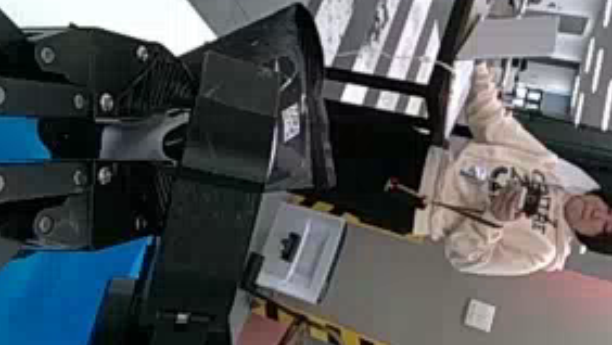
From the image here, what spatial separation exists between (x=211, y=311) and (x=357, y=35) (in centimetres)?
316.6

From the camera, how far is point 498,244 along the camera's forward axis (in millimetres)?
1481

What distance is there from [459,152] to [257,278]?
4.671ft

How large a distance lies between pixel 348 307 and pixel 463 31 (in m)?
1.637

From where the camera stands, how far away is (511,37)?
1209 mm

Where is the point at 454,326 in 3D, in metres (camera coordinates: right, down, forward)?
(0.719, 0.742, 2.259)

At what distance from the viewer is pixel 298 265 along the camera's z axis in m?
2.520

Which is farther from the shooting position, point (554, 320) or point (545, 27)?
point (554, 320)

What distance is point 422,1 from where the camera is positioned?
4370mm

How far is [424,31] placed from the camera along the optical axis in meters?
4.755

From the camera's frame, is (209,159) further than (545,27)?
No

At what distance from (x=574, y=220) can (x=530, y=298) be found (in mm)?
899

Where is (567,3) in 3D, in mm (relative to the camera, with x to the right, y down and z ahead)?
(5385, -3486, 8982)

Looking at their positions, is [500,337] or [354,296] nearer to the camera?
[500,337]

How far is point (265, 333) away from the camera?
2629 mm

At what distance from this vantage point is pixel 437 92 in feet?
4.071

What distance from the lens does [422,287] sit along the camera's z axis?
7.818 ft
